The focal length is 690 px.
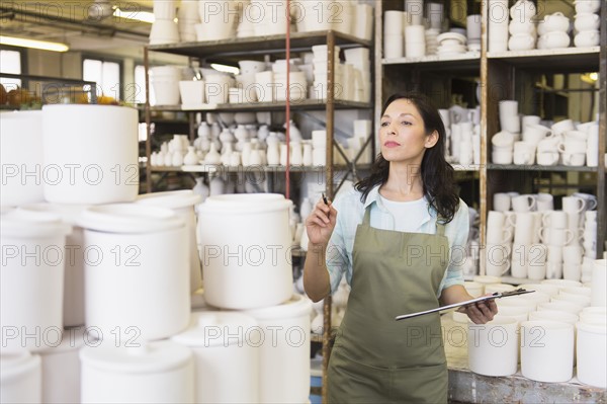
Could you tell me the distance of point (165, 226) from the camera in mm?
1292

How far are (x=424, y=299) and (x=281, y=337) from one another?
2.60 feet

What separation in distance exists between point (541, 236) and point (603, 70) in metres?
0.93

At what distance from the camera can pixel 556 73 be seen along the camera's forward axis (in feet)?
14.8

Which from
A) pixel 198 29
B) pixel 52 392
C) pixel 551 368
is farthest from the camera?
pixel 198 29

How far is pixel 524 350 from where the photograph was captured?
7.02 feet

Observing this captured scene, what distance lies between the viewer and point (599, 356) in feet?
6.66

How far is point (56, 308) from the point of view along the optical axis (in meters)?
1.29

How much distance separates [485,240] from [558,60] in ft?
3.61

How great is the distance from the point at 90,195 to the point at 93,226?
0.65ft

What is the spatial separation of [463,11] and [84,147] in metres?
4.11

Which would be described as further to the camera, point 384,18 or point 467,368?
point 384,18

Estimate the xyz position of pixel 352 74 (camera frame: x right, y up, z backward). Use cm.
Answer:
(29, 75, -405)

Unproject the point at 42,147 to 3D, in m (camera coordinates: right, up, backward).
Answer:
(-0.56, 0.12, -1.49)

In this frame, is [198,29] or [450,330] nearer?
[450,330]

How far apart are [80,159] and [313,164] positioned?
8.82 ft

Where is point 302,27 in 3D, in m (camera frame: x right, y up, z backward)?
(0.00, 1.01, -4.01)

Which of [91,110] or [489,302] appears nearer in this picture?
[91,110]

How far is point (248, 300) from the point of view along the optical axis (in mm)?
1521

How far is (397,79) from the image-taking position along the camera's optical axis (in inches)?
168

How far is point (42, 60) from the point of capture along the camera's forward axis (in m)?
12.1

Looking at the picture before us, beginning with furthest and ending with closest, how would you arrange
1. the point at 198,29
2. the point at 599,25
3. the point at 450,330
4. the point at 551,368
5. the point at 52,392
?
1. the point at 198,29
2. the point at 599,25
3. the point at 450,330
4. the point at 551,368
5. the point at 52,392

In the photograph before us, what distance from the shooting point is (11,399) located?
1133 mm
